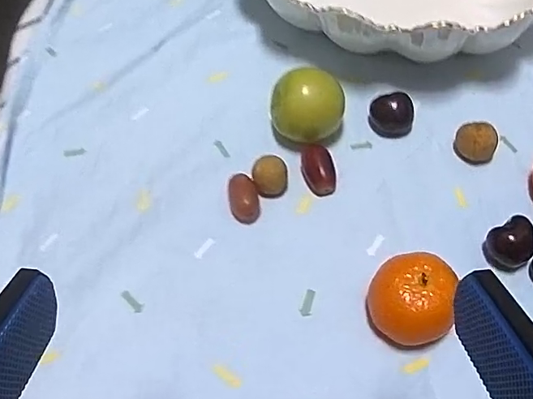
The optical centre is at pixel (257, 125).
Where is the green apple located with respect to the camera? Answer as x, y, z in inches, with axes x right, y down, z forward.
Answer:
(1.2, -0.7, 11.8)
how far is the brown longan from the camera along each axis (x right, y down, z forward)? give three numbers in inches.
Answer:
(5.4, 0.2, 11.6)
